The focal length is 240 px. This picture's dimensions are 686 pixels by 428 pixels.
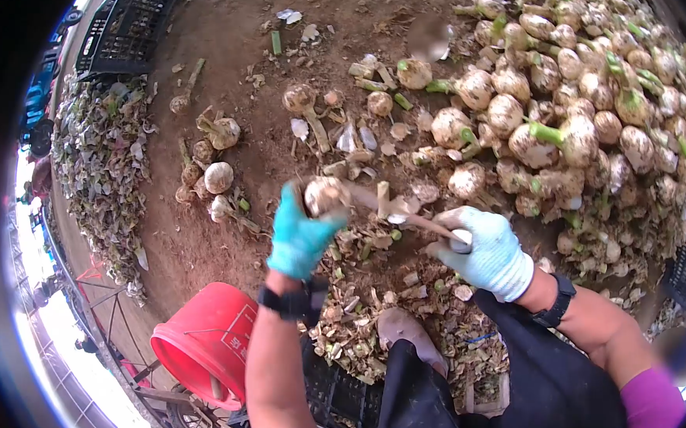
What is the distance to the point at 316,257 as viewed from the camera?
260mm

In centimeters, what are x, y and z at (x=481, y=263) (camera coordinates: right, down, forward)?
(13.0, 4.7, 19.7)

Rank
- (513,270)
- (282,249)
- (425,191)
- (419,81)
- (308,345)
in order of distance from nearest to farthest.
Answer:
1. (513,270)
2. (282,249)
3. (419,81)
4. (425,191)
5. (308,345)

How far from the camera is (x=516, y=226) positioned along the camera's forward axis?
13.40 inches

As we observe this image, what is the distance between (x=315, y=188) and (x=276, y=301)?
140mm

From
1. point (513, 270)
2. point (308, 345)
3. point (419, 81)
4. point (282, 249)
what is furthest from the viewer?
point (308, 345)

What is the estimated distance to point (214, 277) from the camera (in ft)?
1.790

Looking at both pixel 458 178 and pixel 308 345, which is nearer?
pixel 458 178

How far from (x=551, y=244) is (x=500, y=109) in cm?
30.0

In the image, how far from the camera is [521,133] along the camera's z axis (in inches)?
8.57

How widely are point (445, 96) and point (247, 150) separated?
0.357 meters

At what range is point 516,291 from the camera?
0.603ft

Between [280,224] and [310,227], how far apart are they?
37mm

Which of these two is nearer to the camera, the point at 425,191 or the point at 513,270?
the point at 513,270

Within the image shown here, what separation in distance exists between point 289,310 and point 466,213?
21.5cm

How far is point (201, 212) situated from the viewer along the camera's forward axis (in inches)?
19.69

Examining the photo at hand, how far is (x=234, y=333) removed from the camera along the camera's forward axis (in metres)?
0.416

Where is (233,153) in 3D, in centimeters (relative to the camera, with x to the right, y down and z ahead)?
(-21.9, -11.7, 43.1)

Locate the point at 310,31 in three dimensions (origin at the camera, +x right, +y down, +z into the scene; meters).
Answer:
(-0.068, -0.314, 0.328)

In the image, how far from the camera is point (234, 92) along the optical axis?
15.70 inches

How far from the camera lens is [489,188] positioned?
33.7 cm

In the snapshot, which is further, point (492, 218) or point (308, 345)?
point (308, 345)

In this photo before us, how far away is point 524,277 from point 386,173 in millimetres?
256
